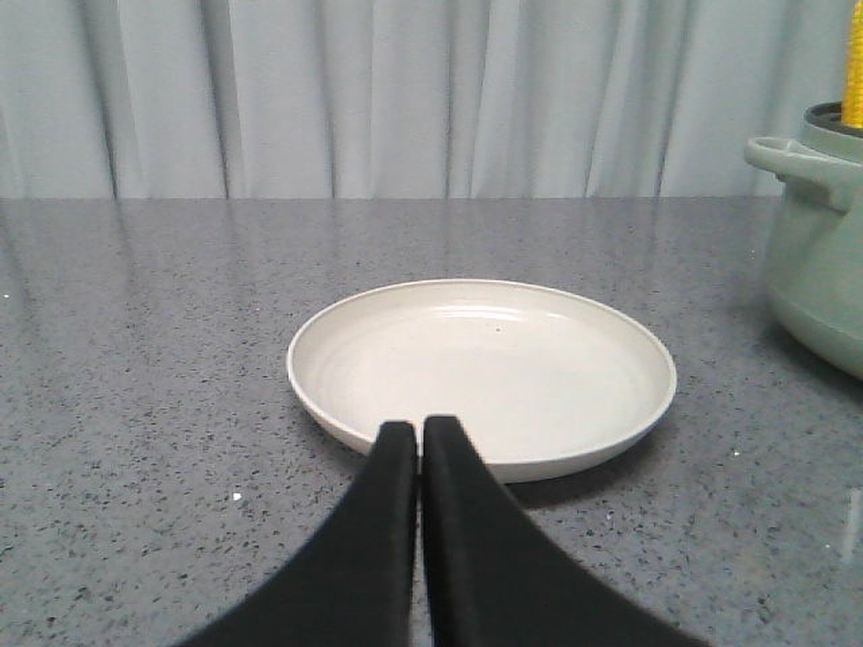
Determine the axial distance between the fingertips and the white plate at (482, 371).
22.8 centimetres ahead.
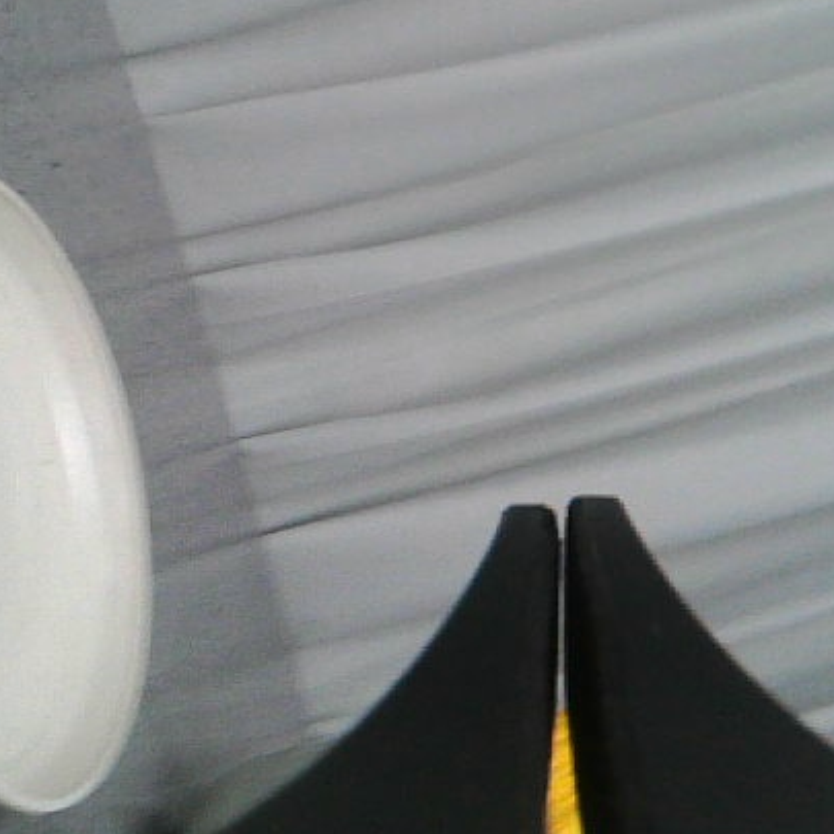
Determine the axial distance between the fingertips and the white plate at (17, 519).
22.8 centimetres ahead.
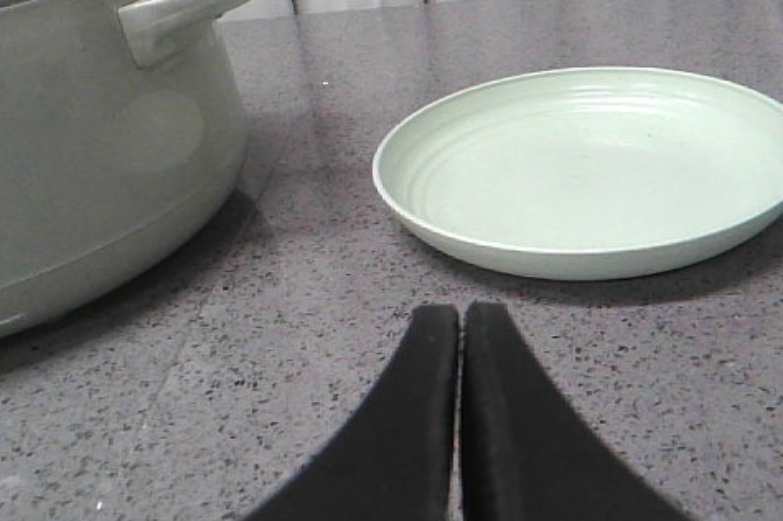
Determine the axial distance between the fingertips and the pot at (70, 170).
18.1 centimetres ahead.
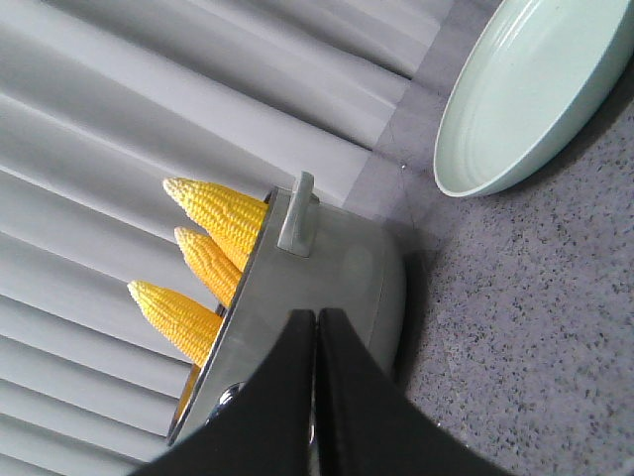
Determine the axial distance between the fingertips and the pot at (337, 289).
20.7 centimetres ahead.
